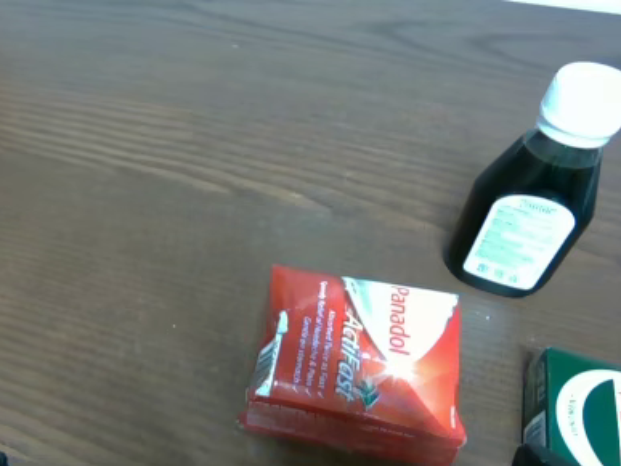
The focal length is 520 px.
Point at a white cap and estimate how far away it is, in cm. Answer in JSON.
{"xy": [591, 95], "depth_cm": 19.6}
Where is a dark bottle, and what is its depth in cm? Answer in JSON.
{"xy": [527, 214], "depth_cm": 23.1}
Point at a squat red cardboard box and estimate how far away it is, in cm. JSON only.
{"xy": [352, 391], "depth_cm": 20.0}
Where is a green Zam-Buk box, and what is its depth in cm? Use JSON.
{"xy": [620, 420], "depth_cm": 20.0}
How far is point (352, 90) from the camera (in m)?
0.395
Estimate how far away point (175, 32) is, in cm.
44.8
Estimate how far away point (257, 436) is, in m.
0.222
